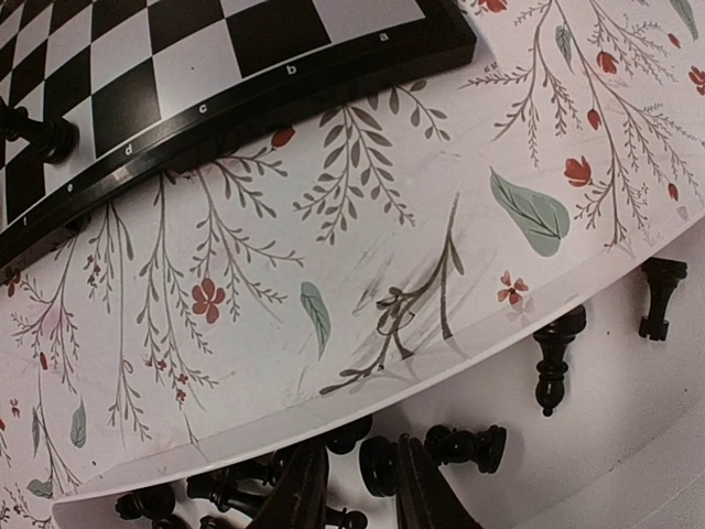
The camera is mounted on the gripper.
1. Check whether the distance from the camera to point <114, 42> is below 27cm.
Yes
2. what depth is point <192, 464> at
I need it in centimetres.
Roughly 9cm
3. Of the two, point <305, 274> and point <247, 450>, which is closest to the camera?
Point <247, 450>
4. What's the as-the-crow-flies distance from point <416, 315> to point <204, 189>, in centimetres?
Roughly 9cm
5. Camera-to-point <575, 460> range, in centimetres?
Roughly 10cm
